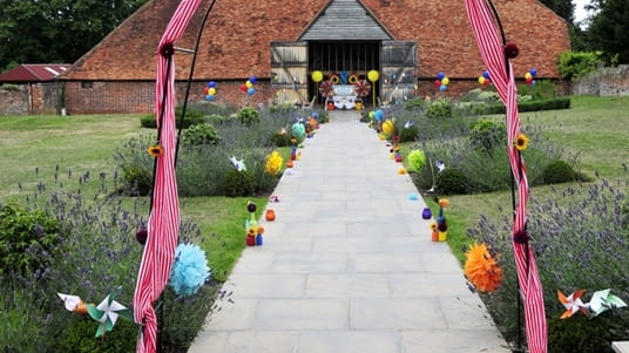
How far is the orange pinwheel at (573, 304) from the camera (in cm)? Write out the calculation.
Endpoints: (557, 291), (588, 315)
Physical size ≈ 24.0 cm
Apparent size = √((588 - 557)² + (315 - 291)²) = 39 px
Focal length ≈ 620 px
Depth = focal length · physical size / apparent size = 620 · 24.0 / 39 = 381.5 cm
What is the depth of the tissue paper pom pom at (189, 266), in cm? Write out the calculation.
Endpoints: (189, 242), (189, 295)
Physical size ≈ 37.6 cm
Apparent size = 295 - 242 = 53 px
Depth = focal length · physical size / apparent size = 620 · 37.6 / 53 = 439.8 cm
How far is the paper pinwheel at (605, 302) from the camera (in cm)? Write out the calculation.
Endpoints: (589, 310), (623, 300)
Physical size ≈ 21.4 cm
Apparent size = √((623 - 589)² + (310 - 300)²) = 35 px
Depth = focal length · physical size / apparent size = 620 · 21.4 / 35 = 379.1 cm
